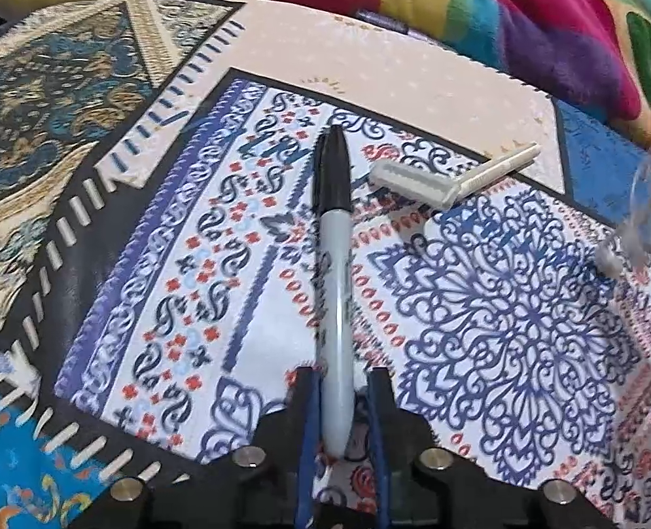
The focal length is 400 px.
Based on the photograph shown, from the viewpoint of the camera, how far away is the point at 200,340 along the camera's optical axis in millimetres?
126

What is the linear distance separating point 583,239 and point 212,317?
0.601 ft

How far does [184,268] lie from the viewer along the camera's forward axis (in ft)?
0.448

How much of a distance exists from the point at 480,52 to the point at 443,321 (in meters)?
0.244

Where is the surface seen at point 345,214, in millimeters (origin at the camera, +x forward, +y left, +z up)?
(150, -7, 19)

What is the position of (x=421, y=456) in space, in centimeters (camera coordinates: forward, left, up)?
(7.7, -2.0, -4.1)

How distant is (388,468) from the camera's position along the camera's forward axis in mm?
76

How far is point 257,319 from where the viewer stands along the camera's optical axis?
0.133m

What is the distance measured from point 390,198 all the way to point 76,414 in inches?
5.76

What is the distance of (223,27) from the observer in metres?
0.208

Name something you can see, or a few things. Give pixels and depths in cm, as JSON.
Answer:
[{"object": "patterned patchwork bedsheet", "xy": [508, 317], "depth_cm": 15.0}, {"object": "bed", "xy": [474, 277], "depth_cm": 15.6}]

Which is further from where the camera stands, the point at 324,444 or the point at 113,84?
the point at 113,84

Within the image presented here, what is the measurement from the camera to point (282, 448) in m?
0.083

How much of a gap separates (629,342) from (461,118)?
0.149m

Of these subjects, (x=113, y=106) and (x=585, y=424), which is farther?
(x=113, y=106)

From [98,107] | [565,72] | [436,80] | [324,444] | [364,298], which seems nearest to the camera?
[324,444]

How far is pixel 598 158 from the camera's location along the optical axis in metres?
0.219

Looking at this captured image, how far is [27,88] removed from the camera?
0.170 m
